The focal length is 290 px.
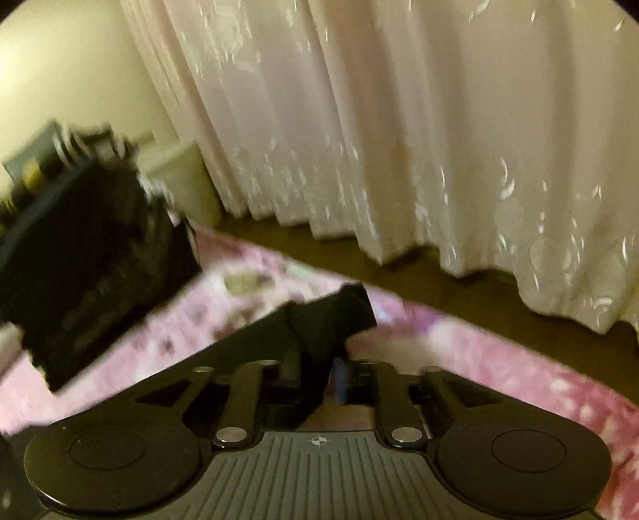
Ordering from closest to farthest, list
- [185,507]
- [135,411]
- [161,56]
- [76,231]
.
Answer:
[185,507] < [135,411] < [76,231] < [161,56]

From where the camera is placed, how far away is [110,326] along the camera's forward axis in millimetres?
339

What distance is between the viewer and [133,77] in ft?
4.09

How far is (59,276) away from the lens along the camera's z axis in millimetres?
297

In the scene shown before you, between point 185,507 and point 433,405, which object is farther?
point 433,405

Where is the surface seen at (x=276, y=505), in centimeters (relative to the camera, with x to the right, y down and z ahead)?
(-0.7, 3.9, 4.0)

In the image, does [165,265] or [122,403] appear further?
[165,265]

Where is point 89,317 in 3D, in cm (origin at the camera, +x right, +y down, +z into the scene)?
(-31.5, 5.7, 32.8)

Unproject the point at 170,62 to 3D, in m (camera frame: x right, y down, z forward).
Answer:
(-0.653, -0.961, 0.973)

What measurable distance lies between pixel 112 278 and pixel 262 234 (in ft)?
3.85

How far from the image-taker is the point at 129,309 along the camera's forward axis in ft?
1.14

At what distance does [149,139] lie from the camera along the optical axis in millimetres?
1521

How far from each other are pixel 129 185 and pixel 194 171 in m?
1.32

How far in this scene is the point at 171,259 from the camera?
1.255 feet

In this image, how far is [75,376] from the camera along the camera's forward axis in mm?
309

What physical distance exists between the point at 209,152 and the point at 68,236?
4.019ft

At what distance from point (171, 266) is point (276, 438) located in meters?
0.37

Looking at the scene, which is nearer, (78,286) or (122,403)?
(122,403)

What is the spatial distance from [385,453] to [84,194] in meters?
0.41

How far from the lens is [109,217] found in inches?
12.71

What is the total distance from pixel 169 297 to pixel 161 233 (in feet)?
0.33

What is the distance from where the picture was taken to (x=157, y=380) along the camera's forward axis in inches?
3.04

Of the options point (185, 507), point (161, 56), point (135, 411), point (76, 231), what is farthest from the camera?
point (161, 56)
